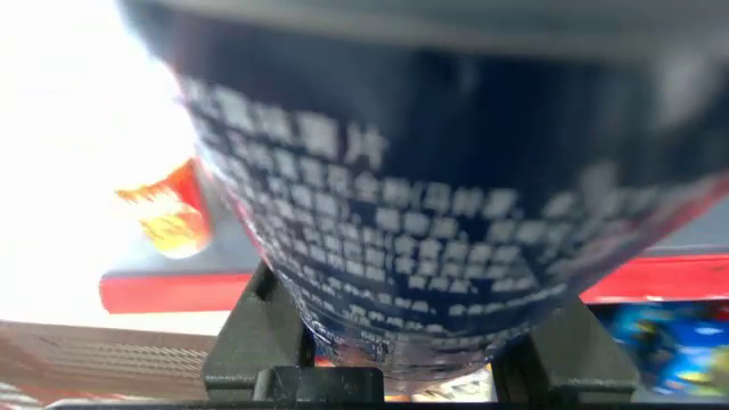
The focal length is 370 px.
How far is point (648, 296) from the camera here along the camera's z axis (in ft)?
1.018

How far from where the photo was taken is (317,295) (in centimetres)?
6.0

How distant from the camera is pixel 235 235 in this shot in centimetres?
38.6
